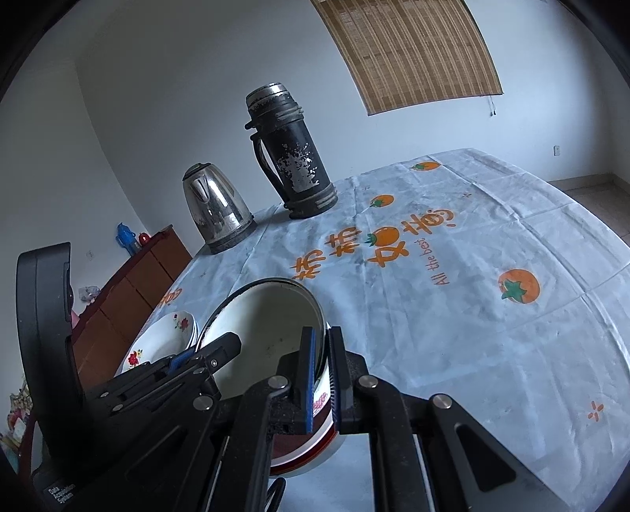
Estimate how far from the lens the spot at pixel (250, 101) is.

roughly 42.4 centimeters

Along the viewing direction, how far away is the spot at pixel (343, 304)?

roughly 29.2 centimeters

If I drew a straight line from the spot at pixel (399, 281) to the spot at pixel (159, 227), how long would it be?

roughly 276.1 centimeters

Say the depth of the spot at pixel (399, 281).

roughly 28.5 centimeters

How far do you reckon the spot at pixel (343, 304) is from the spot at pixel (382, 313)?

roughly 5.4 centimeters

So how far away from us is the spot at pixel (373, 97) in this picture?

roughly 137.5 centimeters

Please estimate how far the spot at pixel (250, 101) lies from the spot at pixel (373, 97).

roughly 140.0 centimeters

